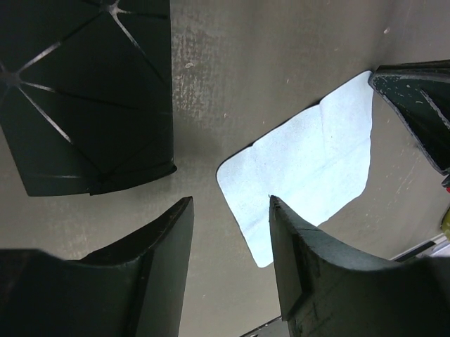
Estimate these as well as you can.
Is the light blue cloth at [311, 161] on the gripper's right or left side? right
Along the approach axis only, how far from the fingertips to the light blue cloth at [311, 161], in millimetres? 60 millimetres
